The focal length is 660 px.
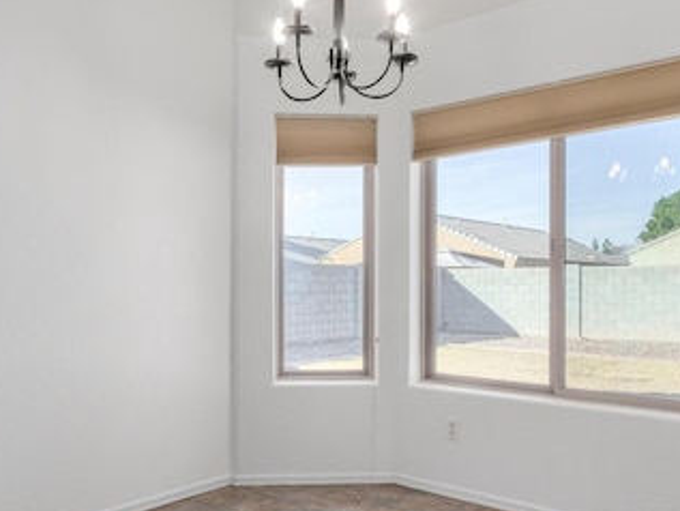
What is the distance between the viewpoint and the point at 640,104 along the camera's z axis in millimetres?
3309

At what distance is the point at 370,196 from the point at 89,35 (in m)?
1.83

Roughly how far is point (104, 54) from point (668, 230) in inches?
116

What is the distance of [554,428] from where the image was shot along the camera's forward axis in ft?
11.3

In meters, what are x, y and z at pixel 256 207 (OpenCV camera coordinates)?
(-0.52, -0.29, 4.02)

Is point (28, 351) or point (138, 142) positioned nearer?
point (28, 351)

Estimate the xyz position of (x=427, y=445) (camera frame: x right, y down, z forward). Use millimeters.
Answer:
(517, 1133, 3868)

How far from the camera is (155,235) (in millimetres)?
3603

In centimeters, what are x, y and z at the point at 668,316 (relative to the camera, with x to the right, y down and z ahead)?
(160, 31, 328)

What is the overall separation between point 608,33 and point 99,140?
8.47 feet

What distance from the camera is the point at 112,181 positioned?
11.2ft

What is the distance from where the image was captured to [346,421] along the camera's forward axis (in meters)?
3.99

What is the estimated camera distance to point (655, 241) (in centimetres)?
333

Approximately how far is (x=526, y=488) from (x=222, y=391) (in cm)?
182

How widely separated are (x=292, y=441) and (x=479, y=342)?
4.18ft

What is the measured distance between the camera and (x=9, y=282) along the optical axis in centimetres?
295

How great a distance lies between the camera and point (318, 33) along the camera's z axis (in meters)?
4.04

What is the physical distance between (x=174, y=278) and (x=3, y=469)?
131 centimetres

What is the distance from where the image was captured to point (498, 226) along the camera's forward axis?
3.88 meters

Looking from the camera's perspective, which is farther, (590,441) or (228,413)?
(228,413)
